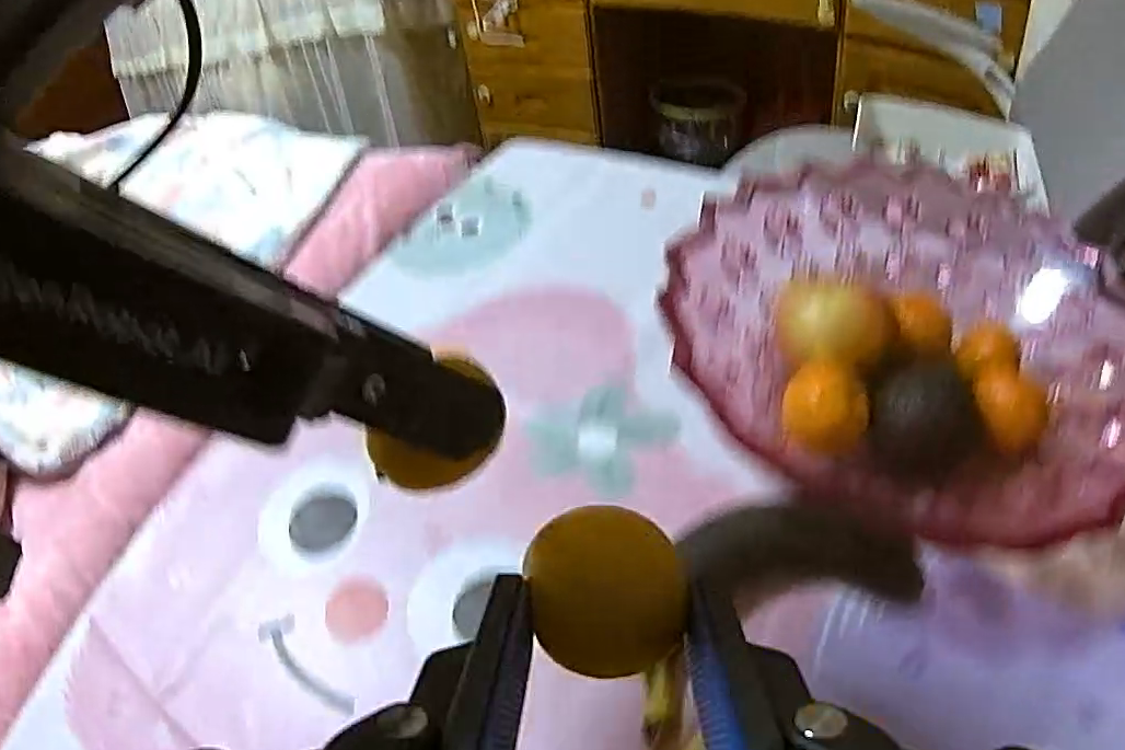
* **width across the yellow fruit near (607, 586) (inches):** 1.1
* **the yellow fruit near (607, 586) depth value (inches):** 4.6
